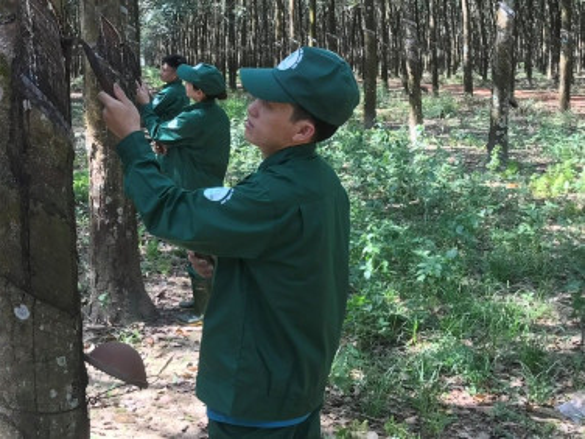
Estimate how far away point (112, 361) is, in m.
2.297
